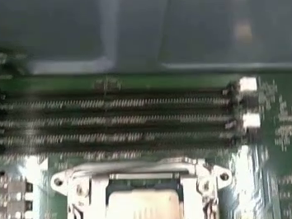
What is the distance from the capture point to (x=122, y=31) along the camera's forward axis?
6.12 inches

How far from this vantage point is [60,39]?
0.166 m

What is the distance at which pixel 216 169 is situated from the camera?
187 millimetres

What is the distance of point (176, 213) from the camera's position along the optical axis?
0.172 m

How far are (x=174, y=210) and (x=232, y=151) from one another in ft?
0.162

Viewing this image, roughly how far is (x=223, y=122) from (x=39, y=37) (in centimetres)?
11.0

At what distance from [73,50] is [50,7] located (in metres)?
0.041

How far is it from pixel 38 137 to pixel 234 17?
11.9 cm

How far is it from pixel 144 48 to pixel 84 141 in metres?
0.061

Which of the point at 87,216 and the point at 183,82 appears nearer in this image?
the point at 87,216

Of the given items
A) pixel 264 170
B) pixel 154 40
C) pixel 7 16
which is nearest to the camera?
pixel 7 16

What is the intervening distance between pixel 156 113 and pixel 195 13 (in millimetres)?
66

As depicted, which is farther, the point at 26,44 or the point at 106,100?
the point at 106,100

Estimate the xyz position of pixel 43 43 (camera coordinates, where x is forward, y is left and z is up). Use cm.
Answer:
(16.9, 5.2, 3.3)

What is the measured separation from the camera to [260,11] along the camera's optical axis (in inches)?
5.74

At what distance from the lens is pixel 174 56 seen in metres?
0.184

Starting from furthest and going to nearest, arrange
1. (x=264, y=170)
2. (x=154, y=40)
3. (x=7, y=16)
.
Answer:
(x=264, y=170), (x=154, y=40), (x=7, y=16)

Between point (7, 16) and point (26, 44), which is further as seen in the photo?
point (26, 44)

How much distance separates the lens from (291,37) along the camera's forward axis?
0.558 ft

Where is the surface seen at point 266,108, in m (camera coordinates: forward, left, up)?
(0.201, -0.073, 0.000)

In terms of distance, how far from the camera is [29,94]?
7.45 inches

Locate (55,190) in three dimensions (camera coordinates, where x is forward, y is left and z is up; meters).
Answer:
(0.177, 0.050, -0.045)

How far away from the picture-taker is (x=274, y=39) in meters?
0.172
